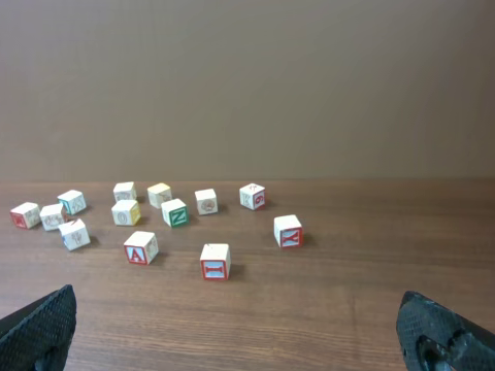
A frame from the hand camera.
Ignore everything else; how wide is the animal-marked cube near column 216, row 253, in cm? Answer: 3.4cm
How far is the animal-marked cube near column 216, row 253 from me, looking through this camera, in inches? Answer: 15.1in
